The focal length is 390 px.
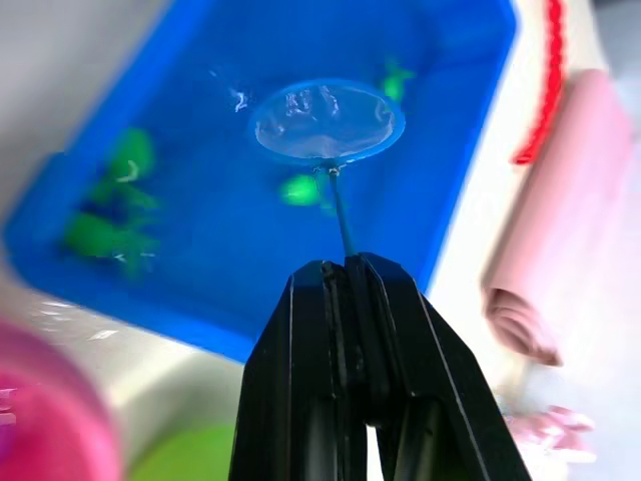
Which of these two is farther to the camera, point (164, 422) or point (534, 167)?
point (534, 167)

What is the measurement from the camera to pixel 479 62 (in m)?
0.268

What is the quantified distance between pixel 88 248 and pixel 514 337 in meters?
0.425

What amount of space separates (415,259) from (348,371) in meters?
0.171

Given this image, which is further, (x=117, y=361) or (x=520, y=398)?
(x=520, y=398)

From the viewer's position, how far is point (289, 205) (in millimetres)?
219

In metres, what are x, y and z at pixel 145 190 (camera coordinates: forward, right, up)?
(0.169, -0.074, 0.019)

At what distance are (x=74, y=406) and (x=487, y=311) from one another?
1.263 ft

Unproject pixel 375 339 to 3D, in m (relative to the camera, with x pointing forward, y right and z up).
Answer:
(0.065, 0.009, -0.017)

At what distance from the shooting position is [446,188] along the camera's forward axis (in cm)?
23.3

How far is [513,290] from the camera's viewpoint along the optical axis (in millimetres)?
385

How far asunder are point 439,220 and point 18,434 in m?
0.210

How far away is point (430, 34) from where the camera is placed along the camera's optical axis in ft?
0.906

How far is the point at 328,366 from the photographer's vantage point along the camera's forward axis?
0.192 feet

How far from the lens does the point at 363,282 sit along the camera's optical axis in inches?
3.04

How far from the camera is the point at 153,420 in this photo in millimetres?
198

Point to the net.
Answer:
[327, 121]

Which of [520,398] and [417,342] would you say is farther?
[520,398]
